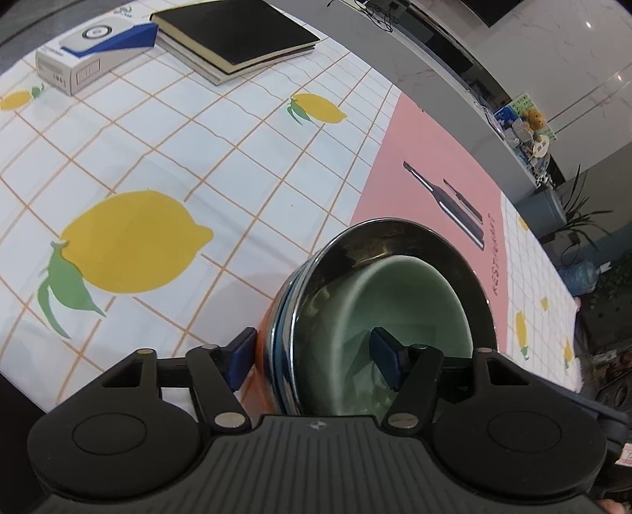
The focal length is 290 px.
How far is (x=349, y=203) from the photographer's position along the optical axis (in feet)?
0.873

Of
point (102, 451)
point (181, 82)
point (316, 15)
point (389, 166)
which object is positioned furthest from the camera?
point (316, 15)

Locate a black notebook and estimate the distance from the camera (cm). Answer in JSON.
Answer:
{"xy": [236, 35], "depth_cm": 24.8}

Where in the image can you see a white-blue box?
[87, 51]

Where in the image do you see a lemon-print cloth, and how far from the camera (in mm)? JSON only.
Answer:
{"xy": [177, 157], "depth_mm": 193}

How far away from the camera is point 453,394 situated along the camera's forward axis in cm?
9.2

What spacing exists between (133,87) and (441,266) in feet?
0.929

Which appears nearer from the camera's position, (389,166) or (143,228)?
(143,228)

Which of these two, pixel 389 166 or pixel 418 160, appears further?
pixel 418 160

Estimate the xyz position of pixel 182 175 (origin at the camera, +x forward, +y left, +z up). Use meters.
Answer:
(0.190, 0.097, 0.064)

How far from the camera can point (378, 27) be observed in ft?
3.264

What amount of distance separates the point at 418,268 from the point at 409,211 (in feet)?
0.621

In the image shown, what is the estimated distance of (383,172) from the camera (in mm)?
314

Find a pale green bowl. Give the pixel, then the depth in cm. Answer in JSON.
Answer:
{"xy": [415, 300], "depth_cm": 14.8}

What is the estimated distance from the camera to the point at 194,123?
0.691 feet

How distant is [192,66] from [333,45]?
0.290m

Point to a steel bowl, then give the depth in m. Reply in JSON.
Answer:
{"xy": [395, 237], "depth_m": 0.144}

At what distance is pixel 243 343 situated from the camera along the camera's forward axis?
119 mm

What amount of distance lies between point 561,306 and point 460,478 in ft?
2.626

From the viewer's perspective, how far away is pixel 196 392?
7.1cm

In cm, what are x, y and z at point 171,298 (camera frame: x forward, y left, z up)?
(16.0, 8.7, -2.0)

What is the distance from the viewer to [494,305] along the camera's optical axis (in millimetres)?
348
